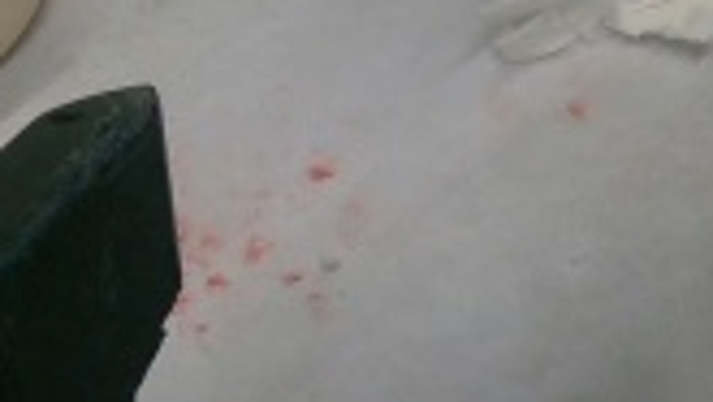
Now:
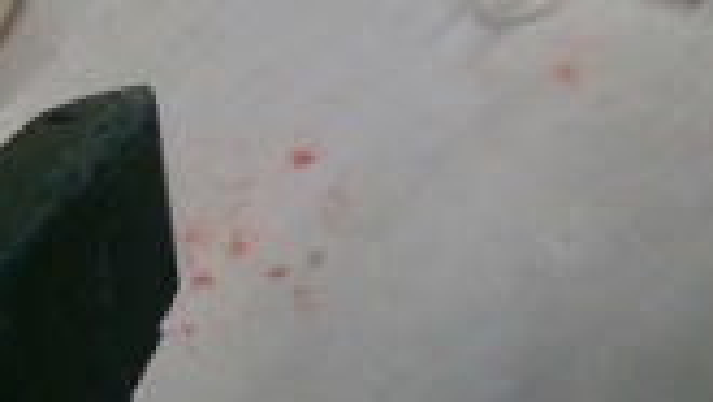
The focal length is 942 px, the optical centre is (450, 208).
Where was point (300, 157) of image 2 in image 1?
[317, 172]
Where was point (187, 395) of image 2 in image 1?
[198, 390]
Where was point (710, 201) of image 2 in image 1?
[711, 232]
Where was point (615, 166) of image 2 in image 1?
[622, 196]
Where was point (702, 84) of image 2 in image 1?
[703, 127]
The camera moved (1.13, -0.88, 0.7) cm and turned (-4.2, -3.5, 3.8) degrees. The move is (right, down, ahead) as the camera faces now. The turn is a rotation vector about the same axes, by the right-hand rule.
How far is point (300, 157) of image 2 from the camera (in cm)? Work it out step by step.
In image 1: (317, 172)
Lens distortion: small
With the camera's turn undone = (317, 172) rotated by (4.2, 3.5, -3.8) degrees = (370, 110)
Disparity in x = 370 - 300 = 70 px
Pixels from centre = 370 - 450 = -80 px
Depth = (focal length * move right - pixels from centre * move ahead) / disparity = (942 * 1.13 - (-80) * 0.7) / 70 = (1064.46 - (-56)) / 70 = 1120.46 / 70 = 16.0 cm
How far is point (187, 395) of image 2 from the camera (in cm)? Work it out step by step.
In image 1: (198, 390)
Lens distortion: small
With the camera's turn undone = (198, 390) rotated by (4.2, 3.5, -3.8) degrees = (271, 331)
Disparity in x = 271 - 187 = 84 px
Pixels from centre = 271 - 450 = -179 px
Depth = (focal length * move right - pixels from centre * move ahead) / disparity = (942 * 1.13 - (-179) * 0.7) / 84 = (1064.46 - (-125.3)) / 84 = 1189.76 / 84 = 14.2 cm
